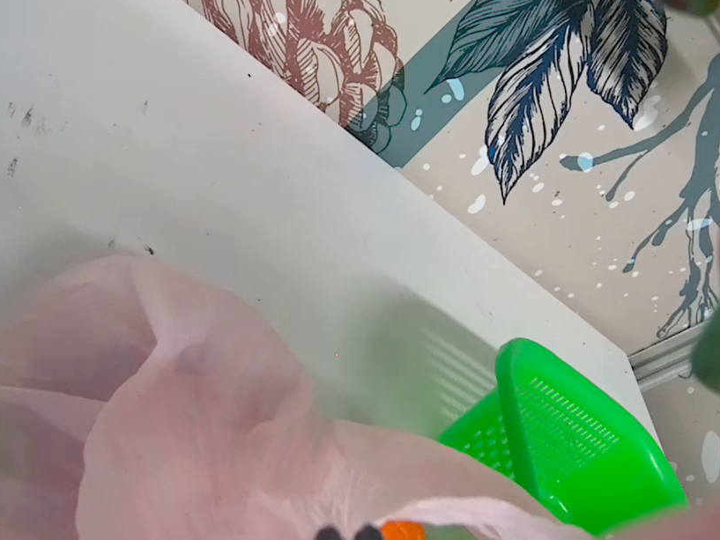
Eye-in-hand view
Question: Report the point-to-point distance between the point at (717, 171) and the point at (513, 169). Use centimetres. Leave out the unit.
Answer: 25.3

Question: Determine the distance from the point at (482, 47) to the point at (158, 84). Use centimetres. Leave out the unit.
Answer: 32.5

Question: Measure the straight-line distance from the point at (683, 112) to the point at (414, 90). Use centimetres. Leave out the unit.
Answer: 30.6

Question: Which is the more distant of the point at (482, 47) and the point at (717, 171)?
Answer: point at (717, 171)

